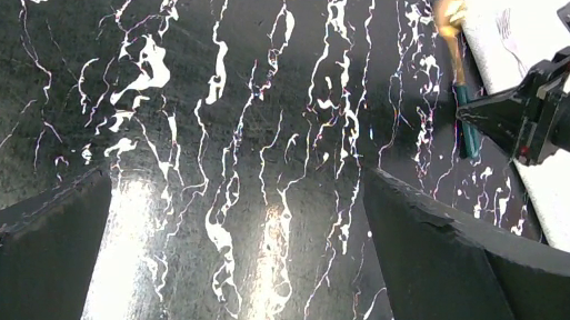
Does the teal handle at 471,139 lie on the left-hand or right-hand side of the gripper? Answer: Right
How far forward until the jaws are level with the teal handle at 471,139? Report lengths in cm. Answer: Approximately 21.8 centimetres
